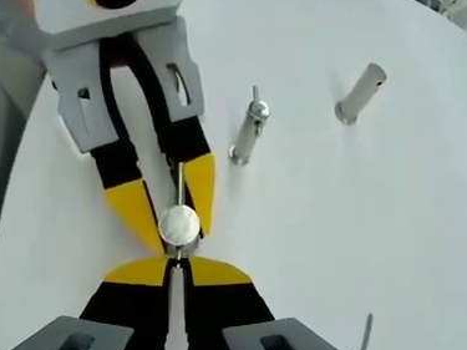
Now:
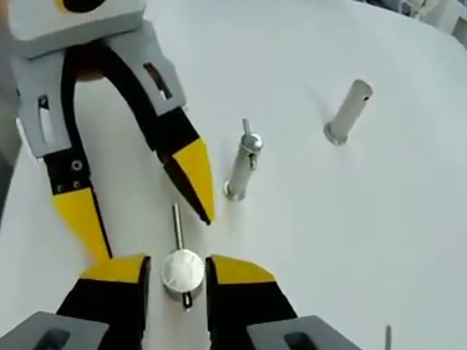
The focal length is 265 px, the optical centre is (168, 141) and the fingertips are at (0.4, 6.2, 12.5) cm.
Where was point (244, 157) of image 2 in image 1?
[250, 124]
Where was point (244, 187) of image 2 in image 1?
[249, 153]
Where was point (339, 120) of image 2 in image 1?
[350, 100]
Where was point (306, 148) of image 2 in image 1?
[315, 124]
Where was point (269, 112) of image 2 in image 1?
[281, 83]
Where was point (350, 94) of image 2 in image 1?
[364, 77]
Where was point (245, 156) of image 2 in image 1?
[252, 122]
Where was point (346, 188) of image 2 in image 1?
[349, 170]
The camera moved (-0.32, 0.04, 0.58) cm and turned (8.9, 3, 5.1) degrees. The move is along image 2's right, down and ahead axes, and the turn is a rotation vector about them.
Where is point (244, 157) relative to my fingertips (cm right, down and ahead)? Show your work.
Match in image 1: (250, 124)
Lens distortion: small
With the camera's turn undone = (250, 124) rotated by (-8.9, -3, -5.1) degrees = (235, 159)
Parallax in x = 235 - 244 = -9 px, too small to triangulate
Estimated depth ~ 14.8 cm
Right of the camera ~ 4.4 cm
Down from the camera ~ 0.9 cm
Offset = (right, down, depth) - fingertips = (4.4, 0.9, 14.8) - (0.4, 6.2, 12.5) = (4.0, -5.3, 2.3) cm
Would the fingertips close on that exact spot? no
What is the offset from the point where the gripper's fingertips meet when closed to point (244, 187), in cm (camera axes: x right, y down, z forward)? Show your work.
Match in image 1: (249, 153)
Lens distortion: small
With the camera's turn undone = (249, 153) rotated by (-8.9, -3, -5.1) degrees = (238, 188)
Parallax in x = 238 - 244 = -6 px, too small to triangulate
Estimated depth ~ 17.8 cm
Right of the camera ~ 5.3 cm
Down from the camera ~ 3.2 cm
Offset = (right, down, depth) - fingertips = (5.3, 3.2, 17.8) - (0.4, 6.2, 12.5) = (4.9, -3.0, 5.3) cm
Would the fingertips close on that exact spot? no
